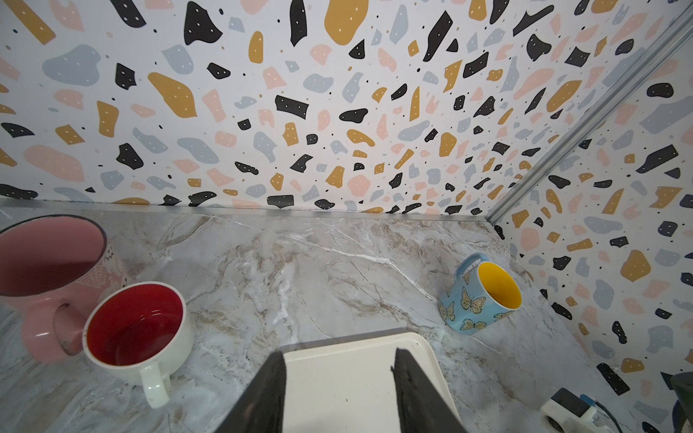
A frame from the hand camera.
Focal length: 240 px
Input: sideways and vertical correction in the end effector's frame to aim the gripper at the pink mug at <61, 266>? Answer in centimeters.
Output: 31.6 centimeters left / 7.4 centimeters down
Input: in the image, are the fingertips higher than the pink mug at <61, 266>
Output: no
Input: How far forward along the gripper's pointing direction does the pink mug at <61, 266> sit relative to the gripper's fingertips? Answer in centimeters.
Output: 16.2 centimeters
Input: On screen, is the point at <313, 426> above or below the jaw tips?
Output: below
